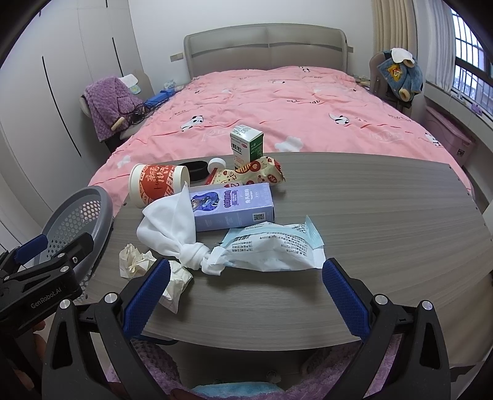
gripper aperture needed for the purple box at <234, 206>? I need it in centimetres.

5.1 centimetres

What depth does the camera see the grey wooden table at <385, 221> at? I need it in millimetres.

214 millimetres

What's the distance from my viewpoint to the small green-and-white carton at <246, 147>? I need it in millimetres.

243 millimetres

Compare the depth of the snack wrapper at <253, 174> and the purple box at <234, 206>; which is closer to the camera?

The purple box

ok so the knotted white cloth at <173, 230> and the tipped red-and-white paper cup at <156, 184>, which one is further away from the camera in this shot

The tipped red-and-white paper cup

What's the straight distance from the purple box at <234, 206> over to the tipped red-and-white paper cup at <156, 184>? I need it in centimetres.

11.8 centimetres

